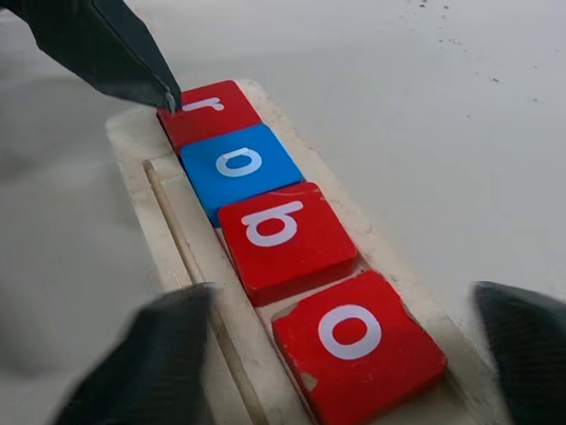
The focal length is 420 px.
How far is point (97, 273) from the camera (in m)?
0.120
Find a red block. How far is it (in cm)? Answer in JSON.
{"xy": [361, 358], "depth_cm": 9.0}
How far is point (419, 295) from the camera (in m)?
0.105
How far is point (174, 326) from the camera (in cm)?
7.4
